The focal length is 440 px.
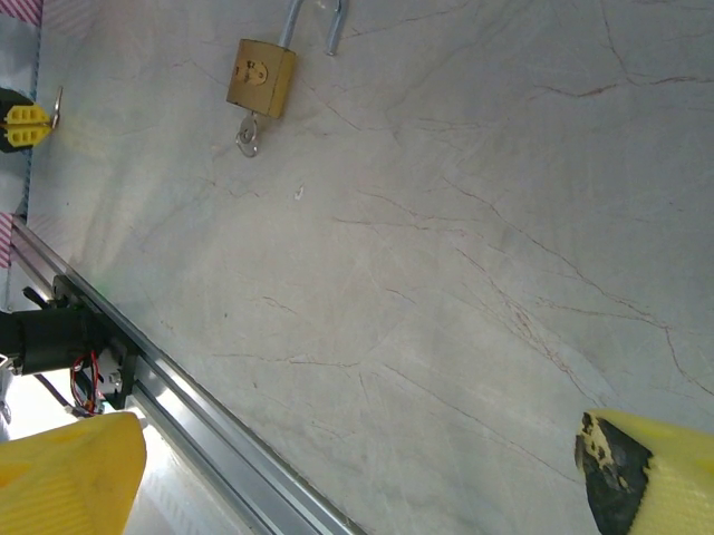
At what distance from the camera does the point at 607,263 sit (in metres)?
0.161

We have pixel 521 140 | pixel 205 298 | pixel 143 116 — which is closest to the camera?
pixel 521 140

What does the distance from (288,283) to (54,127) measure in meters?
0.445

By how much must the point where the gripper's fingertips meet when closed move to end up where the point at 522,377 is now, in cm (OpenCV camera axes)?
(6.9, 1.0, 8.8)

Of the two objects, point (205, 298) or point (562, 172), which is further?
point (205, 298)

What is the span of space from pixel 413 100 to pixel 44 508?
202 millimetres

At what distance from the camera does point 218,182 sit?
1.026 feet

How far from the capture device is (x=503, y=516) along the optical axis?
0.614ft

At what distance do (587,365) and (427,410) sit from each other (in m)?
0.076

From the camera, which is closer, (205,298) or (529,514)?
(529,514)

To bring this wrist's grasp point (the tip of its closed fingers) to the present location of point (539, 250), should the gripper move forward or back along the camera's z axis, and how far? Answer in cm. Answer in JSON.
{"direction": "forward", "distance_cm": 8.3}

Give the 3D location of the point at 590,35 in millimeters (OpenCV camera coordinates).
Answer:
(89, -88, 162)

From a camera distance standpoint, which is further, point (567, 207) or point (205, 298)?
point (205, 298)

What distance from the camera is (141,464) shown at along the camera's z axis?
94 mm

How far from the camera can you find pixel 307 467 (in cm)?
26.2

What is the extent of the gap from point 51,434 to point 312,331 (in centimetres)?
18.0

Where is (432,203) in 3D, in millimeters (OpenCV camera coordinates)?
(38, -31, 206)

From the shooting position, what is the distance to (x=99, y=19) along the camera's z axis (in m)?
0.435

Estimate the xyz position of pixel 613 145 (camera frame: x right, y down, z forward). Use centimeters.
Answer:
(9.5, -4.5, 15.9)

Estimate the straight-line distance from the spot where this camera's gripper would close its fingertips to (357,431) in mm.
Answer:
154

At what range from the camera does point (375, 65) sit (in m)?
0.224

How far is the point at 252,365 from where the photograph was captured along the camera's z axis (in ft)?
0.958

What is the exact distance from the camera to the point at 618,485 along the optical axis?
0.261 ft

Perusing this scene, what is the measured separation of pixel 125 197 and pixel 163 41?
5.58 inches

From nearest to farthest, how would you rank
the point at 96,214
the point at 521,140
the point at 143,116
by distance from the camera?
the point at 521,140, the point at 143,116, the point at 96,214

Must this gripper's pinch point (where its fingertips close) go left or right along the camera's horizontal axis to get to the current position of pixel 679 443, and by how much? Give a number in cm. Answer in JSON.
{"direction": "right", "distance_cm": 5.4}
